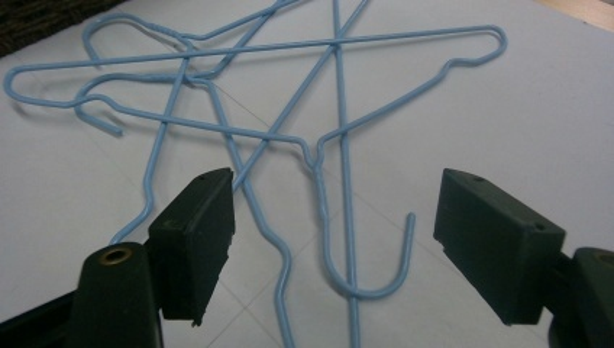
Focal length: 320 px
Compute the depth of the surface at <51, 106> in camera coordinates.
0.227 metres

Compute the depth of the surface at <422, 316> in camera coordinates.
0.162 metres

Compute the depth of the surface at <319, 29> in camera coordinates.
0.283 metres

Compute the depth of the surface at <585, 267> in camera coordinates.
0.061 metres

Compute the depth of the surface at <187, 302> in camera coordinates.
0.069 metres

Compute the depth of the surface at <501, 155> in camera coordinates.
0.217 metres

